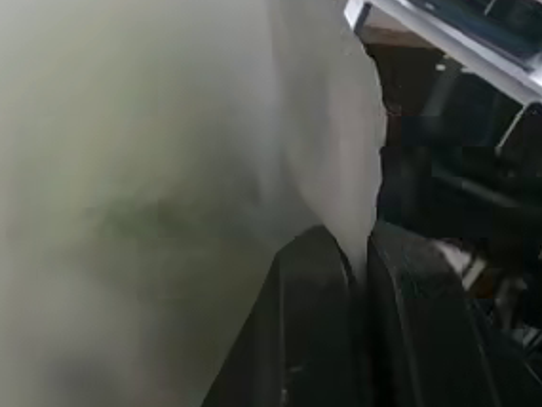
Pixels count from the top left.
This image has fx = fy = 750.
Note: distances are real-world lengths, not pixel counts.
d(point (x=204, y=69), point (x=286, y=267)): 2.7 cm
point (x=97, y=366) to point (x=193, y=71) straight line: 3.8 cm
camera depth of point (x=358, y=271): 8.6 cm
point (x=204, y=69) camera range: 8.9 cm
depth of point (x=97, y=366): 9.2 cm
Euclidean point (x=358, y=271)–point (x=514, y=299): 7.6 cm
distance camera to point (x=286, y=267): 7.7 cm
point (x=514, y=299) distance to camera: 15.0 cm
